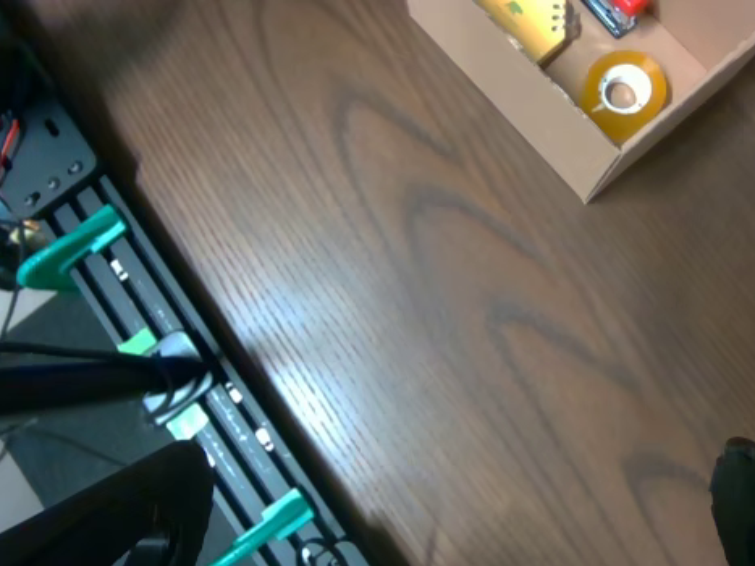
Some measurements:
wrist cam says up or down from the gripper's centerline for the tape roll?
up
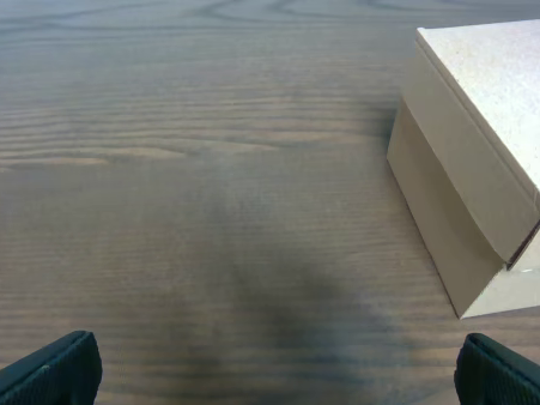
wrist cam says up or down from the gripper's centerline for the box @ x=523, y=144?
up
